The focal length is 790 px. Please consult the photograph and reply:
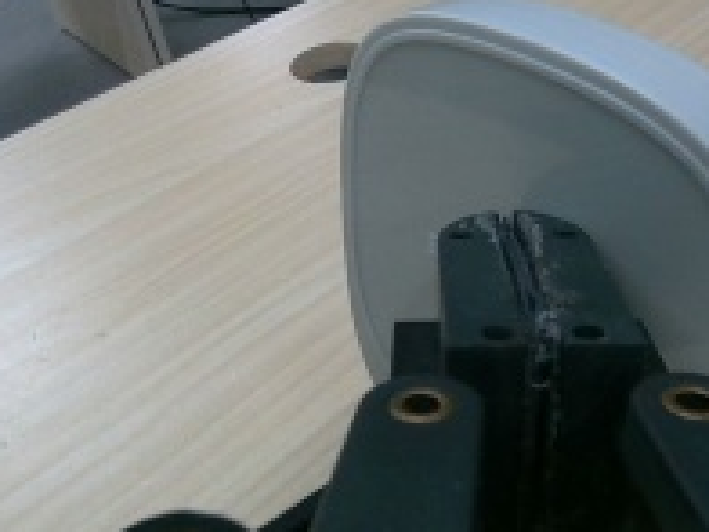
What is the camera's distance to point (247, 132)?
16.64 inches

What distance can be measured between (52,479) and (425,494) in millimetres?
247

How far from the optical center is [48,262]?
0.36 meters

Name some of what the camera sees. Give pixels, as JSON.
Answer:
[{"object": "lid", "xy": [548, 182]}]

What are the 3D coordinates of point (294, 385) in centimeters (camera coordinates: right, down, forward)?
(-2.0, 4.3, 29.2)

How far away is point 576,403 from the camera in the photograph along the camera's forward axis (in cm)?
7.9

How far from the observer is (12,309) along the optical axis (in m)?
0.35

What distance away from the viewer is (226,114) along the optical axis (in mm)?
441

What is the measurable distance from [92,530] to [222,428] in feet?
0.16

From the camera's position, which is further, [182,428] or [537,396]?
[182,428]

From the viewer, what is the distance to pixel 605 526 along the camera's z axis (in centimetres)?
8.2

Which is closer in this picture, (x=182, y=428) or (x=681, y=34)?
(x=182, y=428)

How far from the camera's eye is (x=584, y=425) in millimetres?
80

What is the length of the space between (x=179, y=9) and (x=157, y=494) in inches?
74.32

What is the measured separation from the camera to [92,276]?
35.3cm

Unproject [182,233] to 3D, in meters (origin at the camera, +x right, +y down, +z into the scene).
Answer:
(-0.076, -0.015, 0.366)

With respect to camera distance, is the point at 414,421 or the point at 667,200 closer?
the point at 414,421

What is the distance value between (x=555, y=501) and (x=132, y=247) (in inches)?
12.12
